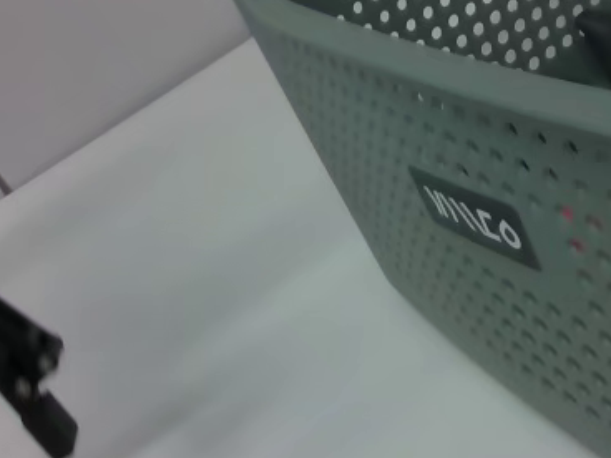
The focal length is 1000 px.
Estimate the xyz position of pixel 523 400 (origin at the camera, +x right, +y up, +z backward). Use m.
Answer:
(0.079, -0.062, -0.357)

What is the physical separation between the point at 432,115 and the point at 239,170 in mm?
361

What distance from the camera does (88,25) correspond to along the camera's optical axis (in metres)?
0.738

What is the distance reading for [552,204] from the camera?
0.232m

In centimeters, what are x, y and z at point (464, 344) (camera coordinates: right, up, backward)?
(6.0, -4.4, -37.7)

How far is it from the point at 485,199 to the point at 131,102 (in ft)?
1.785

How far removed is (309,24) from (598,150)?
0.121m

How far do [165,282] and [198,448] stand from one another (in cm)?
14.3

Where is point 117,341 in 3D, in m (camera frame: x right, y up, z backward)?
(-0.096, -0.058, -0.522)

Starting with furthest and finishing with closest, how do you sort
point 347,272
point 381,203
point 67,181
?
1. point 67,181
2. point 347,272
3. point 381,203

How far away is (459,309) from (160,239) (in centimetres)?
28.1

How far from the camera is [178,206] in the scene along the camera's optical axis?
613 millimetres

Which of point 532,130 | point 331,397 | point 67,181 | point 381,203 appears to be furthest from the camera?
point 67,181

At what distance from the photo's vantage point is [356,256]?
48.3cm

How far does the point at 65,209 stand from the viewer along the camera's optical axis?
2.248 ft

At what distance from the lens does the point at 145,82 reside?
0.770 m

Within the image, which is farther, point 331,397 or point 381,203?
point 331,397

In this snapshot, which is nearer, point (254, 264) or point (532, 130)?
point (532, 130)

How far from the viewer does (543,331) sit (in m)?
0.285

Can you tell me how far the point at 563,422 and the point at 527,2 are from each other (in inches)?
8.78

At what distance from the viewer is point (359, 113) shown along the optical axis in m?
0.313

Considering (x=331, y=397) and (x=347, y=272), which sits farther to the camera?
(x=347, y=272)

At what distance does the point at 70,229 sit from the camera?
65.6 cm
